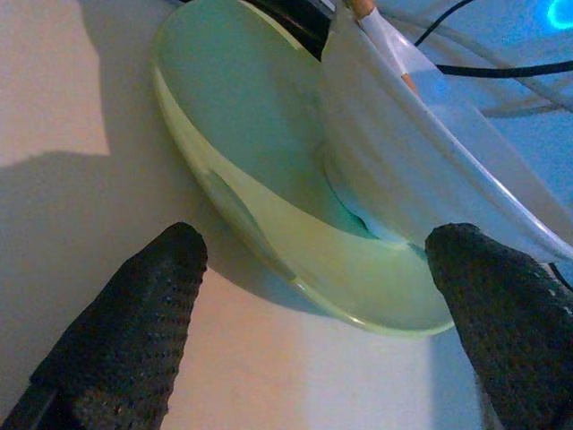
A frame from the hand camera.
Query: Which is farther from the spot the photo was taken from, the point at (270, 186) or the point at (258, 13)?
Result: The point at (258, 13).
Query: Which is farther from the spot the photo was taken from, the point at (334, 150) or the point at (81, 230)?
Result: The point at (334, 150).
Query: Which is farther from the spot the photo was taken from, the point at (7, 51) or the point at (72, 26)?
Result: The point at (72, 26).
Query: How far into the scene is the point at (58, 180), counting from the camera?
Result: 9.7 centimeters.
Query: Using depth, how far is the point at (7, 51) from the point at (81, 230)?
Result: 6.2 centimeters.
Query: How far is it from the point at (258, 13) over to the point at (58, 180)?
Result: 17.1 centimeters.
Query: Straight-line distance, the point at (270, 186) to the point at (334, 150)?
Result: 3.4 centimeters.
